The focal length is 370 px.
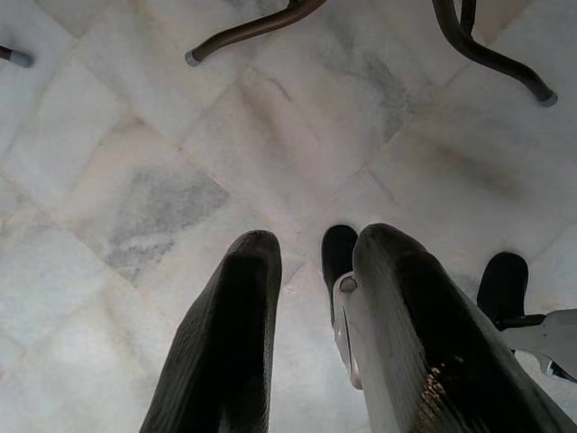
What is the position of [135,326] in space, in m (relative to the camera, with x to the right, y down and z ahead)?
(-0.289, 0.205, 0.685)

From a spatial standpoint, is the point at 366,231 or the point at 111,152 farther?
the point at 111,152

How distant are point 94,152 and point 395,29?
0.590 meters

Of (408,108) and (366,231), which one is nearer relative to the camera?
(366,231)

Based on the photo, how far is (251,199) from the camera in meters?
0.669

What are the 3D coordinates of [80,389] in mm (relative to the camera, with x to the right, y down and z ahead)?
(-397, 327, 694)

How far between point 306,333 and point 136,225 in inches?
14.49

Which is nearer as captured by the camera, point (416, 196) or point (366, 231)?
point (366, 231)

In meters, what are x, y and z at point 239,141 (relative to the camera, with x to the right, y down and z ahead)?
(-0.095, -0.134, 0.670)

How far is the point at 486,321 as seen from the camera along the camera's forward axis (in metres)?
0.071

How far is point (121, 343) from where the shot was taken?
2.254ft

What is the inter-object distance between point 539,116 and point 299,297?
52.2 centimetres

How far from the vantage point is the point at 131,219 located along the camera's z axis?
26.87 inches

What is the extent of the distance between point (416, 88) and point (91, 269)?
0.678 m

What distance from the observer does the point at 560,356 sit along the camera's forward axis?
0.423 m

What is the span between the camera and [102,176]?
2.249 ft

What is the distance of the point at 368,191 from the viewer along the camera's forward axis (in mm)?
657

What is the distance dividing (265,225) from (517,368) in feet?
1.987

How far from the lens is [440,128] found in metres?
0.649

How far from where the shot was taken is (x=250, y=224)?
66.8 centimetres

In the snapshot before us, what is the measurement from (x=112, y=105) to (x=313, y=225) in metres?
0.433
